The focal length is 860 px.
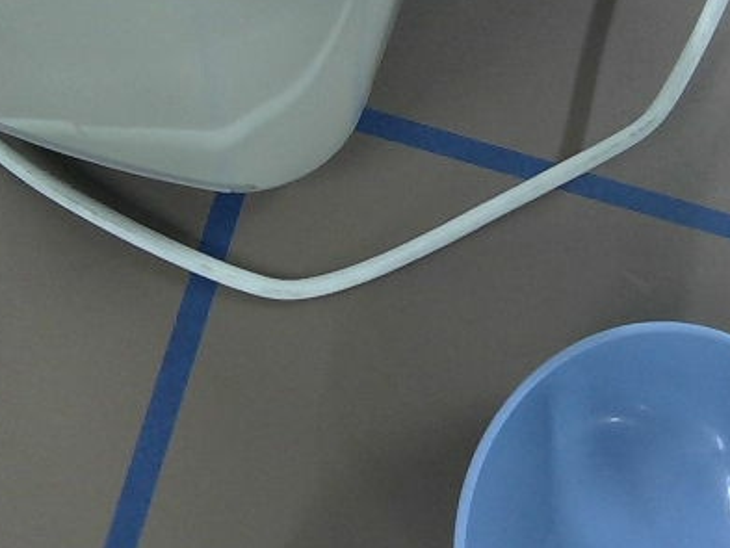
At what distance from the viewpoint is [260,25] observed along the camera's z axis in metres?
0.17

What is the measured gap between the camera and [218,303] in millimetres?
310

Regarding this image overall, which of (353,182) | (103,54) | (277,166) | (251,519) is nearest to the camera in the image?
(103,54)

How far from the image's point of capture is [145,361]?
0.30 metres

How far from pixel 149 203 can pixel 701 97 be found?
0.724 ft

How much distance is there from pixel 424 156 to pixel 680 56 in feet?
0.34

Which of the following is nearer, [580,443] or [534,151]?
[580,443]

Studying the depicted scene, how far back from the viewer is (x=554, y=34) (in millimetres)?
339

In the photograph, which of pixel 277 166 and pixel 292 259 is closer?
pixel 277 166

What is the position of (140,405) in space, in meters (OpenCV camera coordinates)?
(-0.075, 0.044, 0.301)

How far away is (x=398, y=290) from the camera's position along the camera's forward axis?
0.32 meters

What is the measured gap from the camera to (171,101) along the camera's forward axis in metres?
0.21

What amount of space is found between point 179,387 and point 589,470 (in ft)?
0.49

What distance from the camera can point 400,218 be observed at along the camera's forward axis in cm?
32.1

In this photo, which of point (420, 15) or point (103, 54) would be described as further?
point (420, 15)

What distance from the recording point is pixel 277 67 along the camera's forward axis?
0.20m

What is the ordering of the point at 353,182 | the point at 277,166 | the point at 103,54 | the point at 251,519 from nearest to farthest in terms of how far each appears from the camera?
the point at 103,54 → the point at 277,166 → the point at 251,519 → the point at 353,182

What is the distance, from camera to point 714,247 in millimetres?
331

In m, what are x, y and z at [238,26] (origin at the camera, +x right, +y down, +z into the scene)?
(-0.025, -0.048, 0.170)

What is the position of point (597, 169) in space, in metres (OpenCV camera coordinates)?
(0.091, -0.041, 0.332)

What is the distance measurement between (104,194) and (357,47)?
0.436ft

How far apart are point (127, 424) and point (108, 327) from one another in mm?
33

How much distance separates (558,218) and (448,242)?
4.6 centimetres
